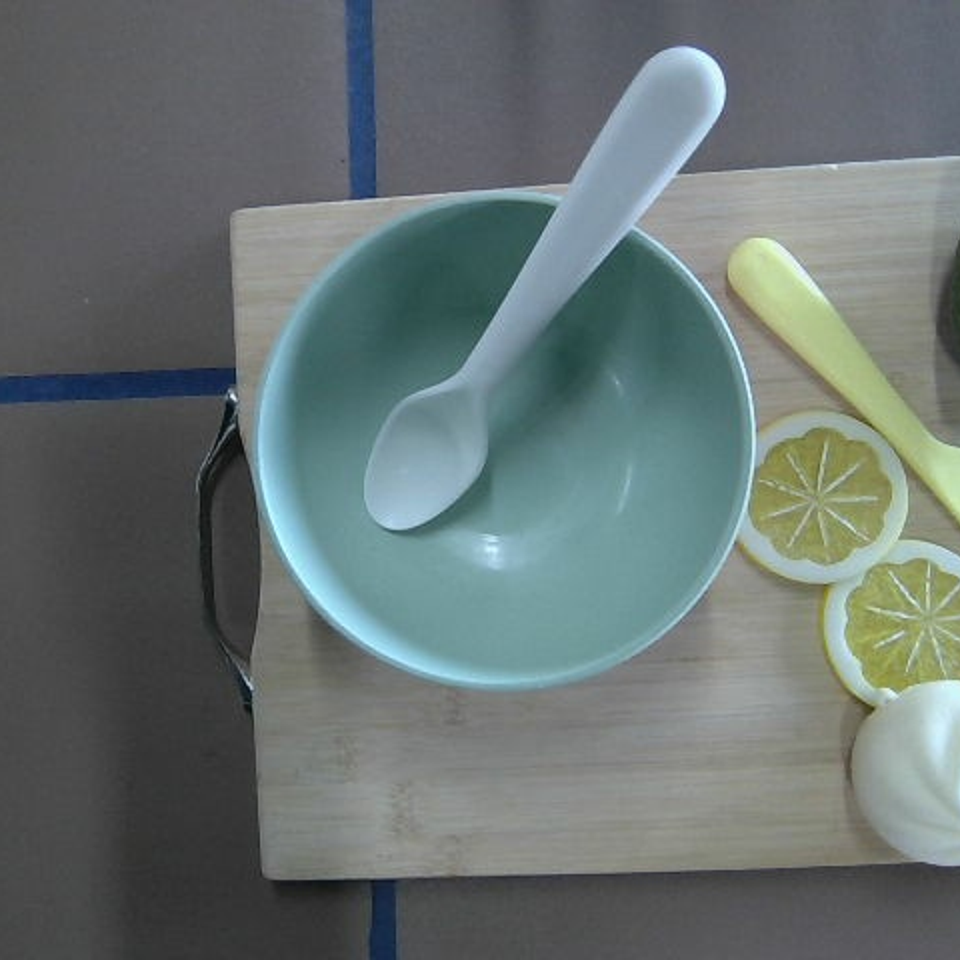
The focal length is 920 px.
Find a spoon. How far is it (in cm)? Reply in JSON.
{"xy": [429, 459], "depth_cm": 29.1}
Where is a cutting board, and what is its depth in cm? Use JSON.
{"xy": [699, 759], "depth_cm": 32.0}
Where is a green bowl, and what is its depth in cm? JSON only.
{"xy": [593, 531], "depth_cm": 28.8}
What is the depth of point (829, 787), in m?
0.317
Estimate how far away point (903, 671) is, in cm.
31.4
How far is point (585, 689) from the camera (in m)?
0.322
